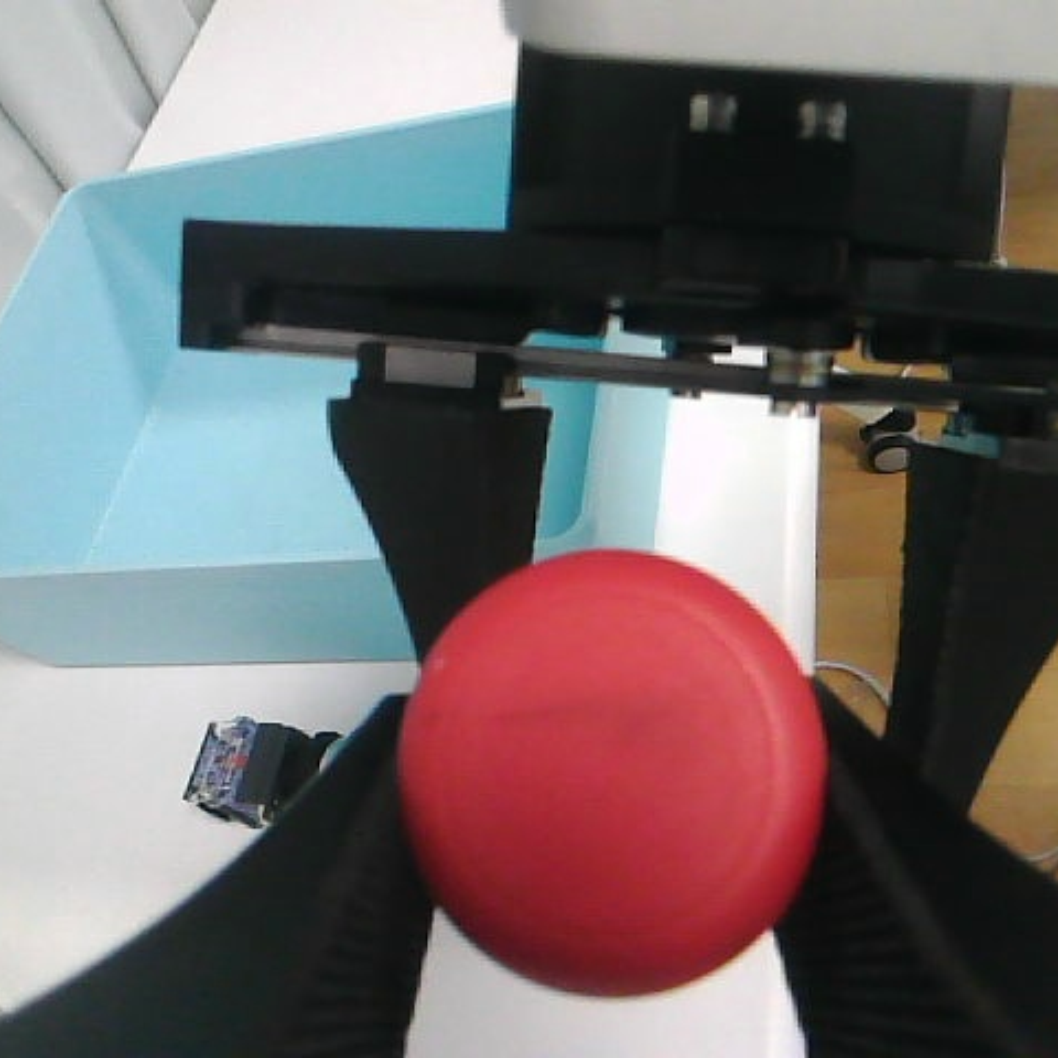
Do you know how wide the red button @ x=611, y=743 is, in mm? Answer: ~37 millimeters.
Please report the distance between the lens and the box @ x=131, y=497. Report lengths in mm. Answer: ~559 millimeters.
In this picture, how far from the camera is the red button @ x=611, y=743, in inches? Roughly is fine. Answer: ~4 inches.
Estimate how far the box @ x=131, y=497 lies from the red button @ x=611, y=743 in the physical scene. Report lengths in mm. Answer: ~530 millimeters.
